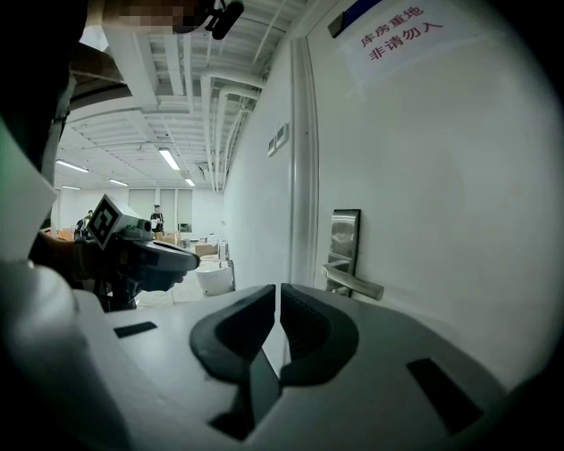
The estimated depth of the spot at pixel [206, 229] from the camera is 520.5 centimeters.
From the spot at pixel [399, 204] to the spot at pixel [251, 238] it is 96.5 centimeters.
The range from the camera to the spot at pixel [399, 204] is 17.6 centimeters.
Ranking the spot at pixel [253, 145] and the spot at pixel [397, 304] by depth, the farther comes out as the spot at pixel [253, 145].
